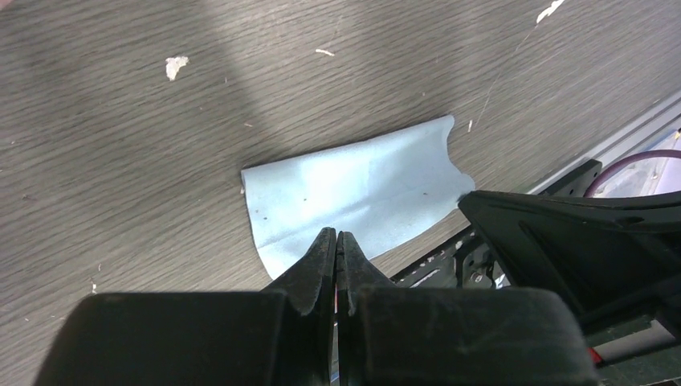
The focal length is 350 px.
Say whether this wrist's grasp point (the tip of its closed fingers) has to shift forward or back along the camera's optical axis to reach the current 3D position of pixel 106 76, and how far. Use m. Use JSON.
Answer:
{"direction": "back", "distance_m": 0.027}

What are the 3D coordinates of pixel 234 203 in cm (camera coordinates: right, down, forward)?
(-5.2, 0.4, 17.2)

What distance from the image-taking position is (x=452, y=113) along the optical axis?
0.223m

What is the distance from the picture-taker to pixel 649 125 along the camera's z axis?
1.318ft

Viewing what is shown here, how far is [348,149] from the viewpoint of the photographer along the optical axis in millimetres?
190

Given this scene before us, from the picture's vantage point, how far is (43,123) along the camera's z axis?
0.119 m

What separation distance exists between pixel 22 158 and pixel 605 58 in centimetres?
38.7

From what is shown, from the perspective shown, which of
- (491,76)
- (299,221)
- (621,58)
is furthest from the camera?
(621,58)

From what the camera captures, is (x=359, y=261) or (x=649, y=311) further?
(x=649, y=311)

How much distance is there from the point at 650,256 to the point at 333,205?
0.474 feet

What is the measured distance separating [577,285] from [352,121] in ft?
0.437

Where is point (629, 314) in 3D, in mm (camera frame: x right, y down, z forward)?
(113, 46, 134)

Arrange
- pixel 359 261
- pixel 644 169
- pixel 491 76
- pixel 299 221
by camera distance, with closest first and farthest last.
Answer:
pixel 359 261
pixel 299 221
pixel 491 76
pixel 644 169

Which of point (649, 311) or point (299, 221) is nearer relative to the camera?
point (649, 311)

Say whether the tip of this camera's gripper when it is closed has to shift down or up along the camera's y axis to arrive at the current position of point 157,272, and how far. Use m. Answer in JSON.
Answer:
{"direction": "down", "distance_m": 0.019}

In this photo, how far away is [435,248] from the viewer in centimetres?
28.9

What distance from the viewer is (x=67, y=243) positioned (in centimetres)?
14.1

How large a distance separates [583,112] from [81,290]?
0.388 metres

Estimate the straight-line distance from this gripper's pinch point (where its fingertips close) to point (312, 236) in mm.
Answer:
57

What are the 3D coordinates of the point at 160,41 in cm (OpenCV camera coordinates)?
(-6.6, -5.6, 12.6)

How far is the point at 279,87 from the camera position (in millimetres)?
157

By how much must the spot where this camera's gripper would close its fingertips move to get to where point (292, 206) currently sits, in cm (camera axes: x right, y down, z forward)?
(-2.3, -1.2, 3.9)

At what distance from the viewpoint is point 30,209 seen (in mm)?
129

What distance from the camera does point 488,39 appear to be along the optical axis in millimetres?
209

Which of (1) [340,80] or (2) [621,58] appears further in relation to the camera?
(2) [621,58]

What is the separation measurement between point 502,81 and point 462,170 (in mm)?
66
